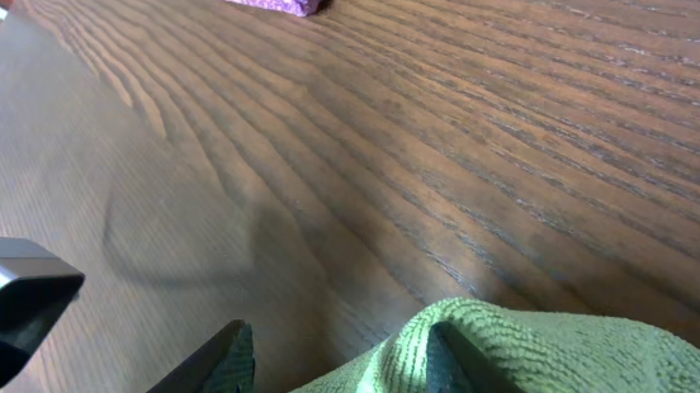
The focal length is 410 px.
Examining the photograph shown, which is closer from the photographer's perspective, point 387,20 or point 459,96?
point 459,96

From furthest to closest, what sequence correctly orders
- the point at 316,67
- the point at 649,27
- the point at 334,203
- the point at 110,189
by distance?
the point at 110,189
the point at 316,67
the point at 334,203
the point at 649,27

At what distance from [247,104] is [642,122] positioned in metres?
0.180

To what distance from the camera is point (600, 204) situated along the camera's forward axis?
5.02 inches

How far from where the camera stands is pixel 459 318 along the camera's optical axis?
0.310ft

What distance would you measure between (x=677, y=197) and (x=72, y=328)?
326mm

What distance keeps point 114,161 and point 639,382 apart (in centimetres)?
31.6

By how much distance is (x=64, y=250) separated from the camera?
0.977ft

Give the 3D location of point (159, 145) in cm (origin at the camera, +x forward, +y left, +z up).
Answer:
(26.6, 12.5, 3.4)

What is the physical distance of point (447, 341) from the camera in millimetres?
81

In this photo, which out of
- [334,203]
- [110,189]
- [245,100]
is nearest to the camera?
[334,203]

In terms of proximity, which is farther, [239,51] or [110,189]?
[110,189]

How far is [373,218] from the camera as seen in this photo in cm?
16.8

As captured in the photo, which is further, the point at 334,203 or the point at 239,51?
the point at 239,51

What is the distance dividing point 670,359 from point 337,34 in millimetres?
181

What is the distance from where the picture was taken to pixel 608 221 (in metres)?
0.125

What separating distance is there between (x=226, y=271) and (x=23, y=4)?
57.6 centimetres

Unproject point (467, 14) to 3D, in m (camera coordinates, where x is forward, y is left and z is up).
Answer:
(0.171, -0.048, 0.075)

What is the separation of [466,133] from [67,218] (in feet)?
0.996

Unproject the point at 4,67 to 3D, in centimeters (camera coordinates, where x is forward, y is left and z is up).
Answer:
(50.3, 43.6, 16.3)

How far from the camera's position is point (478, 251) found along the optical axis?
143mm

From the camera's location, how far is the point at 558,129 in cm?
14.0

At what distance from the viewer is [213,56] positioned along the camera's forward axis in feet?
0.853
